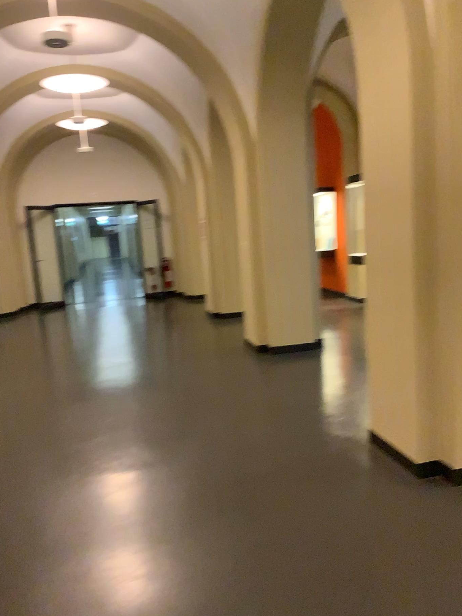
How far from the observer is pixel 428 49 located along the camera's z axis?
2702 millimetres

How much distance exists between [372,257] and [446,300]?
80 centimetres

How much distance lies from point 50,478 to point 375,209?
8.36 feet

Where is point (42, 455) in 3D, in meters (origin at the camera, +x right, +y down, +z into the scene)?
(-1.26, 0.99, 3.62)

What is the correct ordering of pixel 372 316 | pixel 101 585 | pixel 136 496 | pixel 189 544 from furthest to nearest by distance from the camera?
pixel 372 316 > pixel 136 496 > pixel 189 544 > pixel 101 585

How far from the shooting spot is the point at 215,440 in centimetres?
369

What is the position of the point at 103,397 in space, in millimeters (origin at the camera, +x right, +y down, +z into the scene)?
(-1127, 790, 4792)

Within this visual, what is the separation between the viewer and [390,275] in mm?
3126

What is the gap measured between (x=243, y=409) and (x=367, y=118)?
2.32 m

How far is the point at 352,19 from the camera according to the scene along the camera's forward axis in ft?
9.68

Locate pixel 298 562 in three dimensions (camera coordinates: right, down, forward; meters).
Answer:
(0.29, 1.09, 2.32)

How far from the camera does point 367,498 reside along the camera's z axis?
2.79 m

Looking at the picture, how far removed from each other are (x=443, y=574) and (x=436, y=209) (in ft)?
5.36

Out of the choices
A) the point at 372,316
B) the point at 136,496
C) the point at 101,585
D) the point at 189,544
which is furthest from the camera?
the point at 372,316

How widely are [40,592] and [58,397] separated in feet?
9.01

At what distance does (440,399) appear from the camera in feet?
9.06

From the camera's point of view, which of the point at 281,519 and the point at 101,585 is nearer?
the point at 101,585

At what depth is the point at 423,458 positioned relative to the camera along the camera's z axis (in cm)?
298

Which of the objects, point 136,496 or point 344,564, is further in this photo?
point 136,496

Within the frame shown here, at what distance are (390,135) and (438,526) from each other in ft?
6.61

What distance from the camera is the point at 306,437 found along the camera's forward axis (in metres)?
3.63

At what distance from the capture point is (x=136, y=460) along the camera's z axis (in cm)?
344
